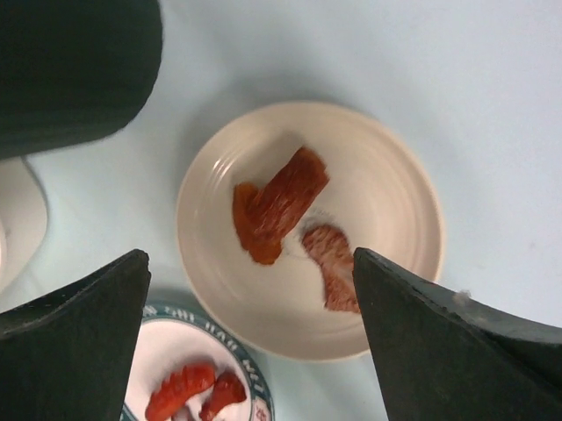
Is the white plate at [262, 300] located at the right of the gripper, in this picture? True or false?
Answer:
true
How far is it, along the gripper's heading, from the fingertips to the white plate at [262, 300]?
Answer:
63 mm
